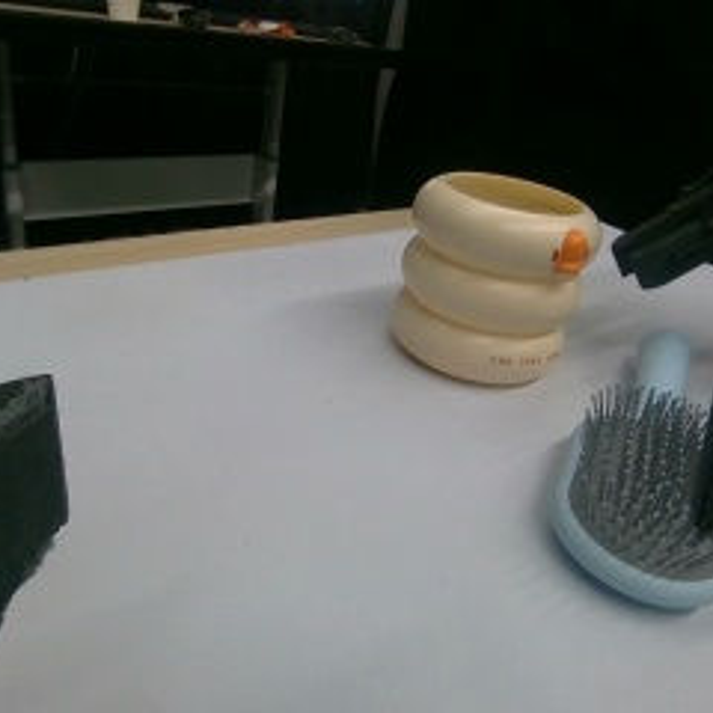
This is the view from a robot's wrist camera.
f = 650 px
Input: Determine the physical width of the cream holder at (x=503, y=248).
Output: 9.6 centimeters
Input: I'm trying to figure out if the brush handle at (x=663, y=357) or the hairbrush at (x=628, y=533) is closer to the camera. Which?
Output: The hairbrush
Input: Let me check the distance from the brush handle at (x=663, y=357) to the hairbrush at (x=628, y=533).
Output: 17.2 centimeters
